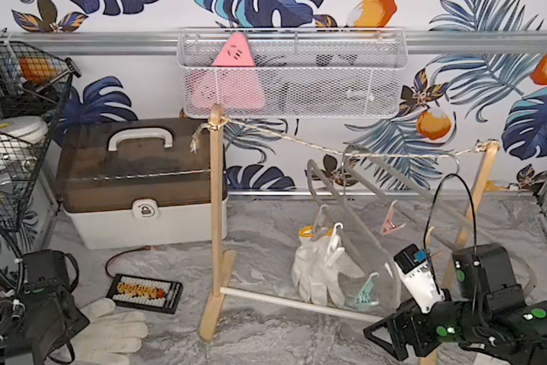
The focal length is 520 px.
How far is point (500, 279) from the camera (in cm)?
63.2
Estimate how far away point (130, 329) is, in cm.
99.8
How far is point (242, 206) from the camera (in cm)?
122.0
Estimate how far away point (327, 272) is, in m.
0.94
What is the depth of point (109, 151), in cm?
102.1
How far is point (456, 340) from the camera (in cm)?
69.8
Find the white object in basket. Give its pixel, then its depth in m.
(6, 142), 0.815 m
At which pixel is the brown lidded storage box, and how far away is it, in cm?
(128, 181), 97.3 cm
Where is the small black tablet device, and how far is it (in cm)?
(126, 290), 104.2 cm
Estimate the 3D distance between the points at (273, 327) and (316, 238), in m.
0.22
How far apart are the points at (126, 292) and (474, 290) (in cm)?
67.4
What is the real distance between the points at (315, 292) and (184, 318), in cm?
26.6
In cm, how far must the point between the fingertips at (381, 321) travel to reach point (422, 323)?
10.6
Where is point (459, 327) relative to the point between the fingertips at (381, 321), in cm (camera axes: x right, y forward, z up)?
7.4, -13.4, 1.0
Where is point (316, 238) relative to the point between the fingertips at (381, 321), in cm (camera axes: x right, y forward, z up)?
-9.6, 7.6, 13.3
